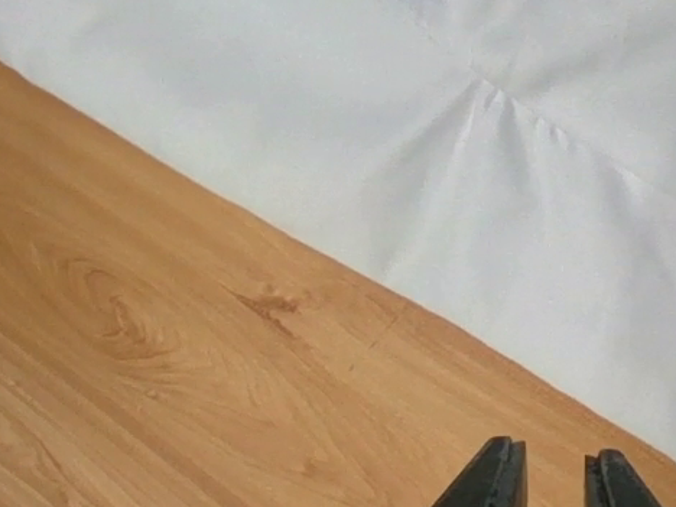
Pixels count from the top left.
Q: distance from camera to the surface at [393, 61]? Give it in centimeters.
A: 23.9 cm.
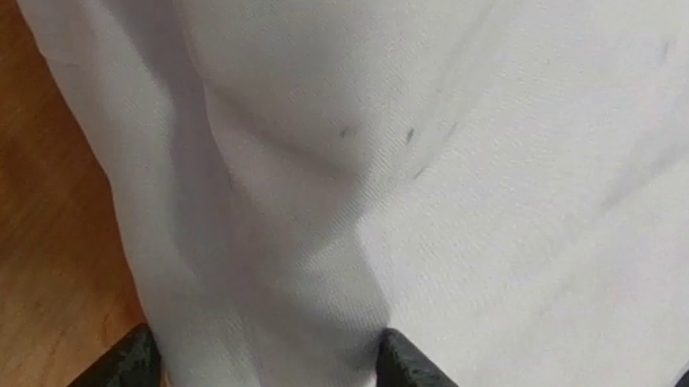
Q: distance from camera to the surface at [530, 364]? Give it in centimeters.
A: 19.3 cm.
